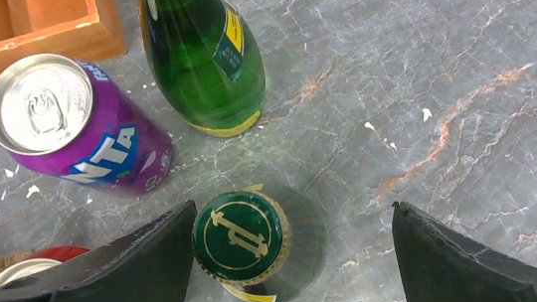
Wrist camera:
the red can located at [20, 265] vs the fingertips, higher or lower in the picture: Lower
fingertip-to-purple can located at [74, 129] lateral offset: Left: 4.3 inches
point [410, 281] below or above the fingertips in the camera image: Below
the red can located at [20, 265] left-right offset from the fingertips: Left: 4.9 inches
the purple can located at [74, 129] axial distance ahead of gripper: 2.2 inches
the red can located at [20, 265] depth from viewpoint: 6.9 inches
